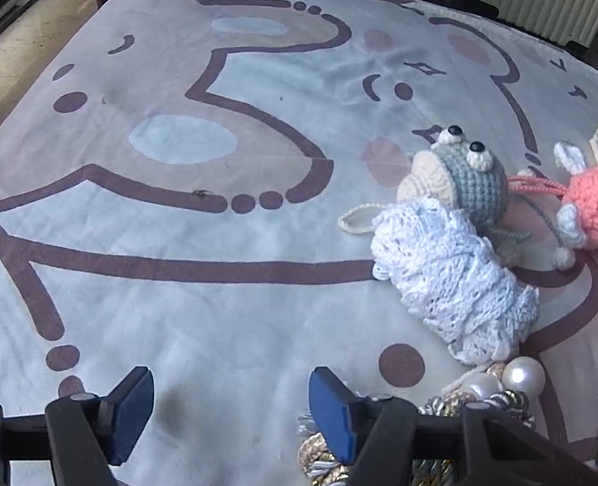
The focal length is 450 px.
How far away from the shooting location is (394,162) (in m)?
0.262

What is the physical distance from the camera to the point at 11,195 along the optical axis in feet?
0.705

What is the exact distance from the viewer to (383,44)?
364mm

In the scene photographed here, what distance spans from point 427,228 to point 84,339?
0.494 feet

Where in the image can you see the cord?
(479, 394)

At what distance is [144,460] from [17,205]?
157 mm

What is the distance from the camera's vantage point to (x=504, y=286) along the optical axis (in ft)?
0.545

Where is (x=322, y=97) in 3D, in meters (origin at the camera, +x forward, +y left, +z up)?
(0.294, -0.018, 0.098)

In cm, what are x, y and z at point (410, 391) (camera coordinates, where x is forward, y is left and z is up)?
(17.6, -4.8, -6.1)

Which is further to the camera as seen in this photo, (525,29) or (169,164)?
(525,29)

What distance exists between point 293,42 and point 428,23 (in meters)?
0.168

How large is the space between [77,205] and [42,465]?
13.4 centimetres

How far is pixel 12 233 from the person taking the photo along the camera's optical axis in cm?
19.7

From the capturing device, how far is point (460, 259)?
172 millimetres

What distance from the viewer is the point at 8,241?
195mm

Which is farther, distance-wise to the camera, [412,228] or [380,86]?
[380,86]

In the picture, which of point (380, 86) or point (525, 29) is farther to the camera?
point (525, 29)

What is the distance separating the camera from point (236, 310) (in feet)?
0.616
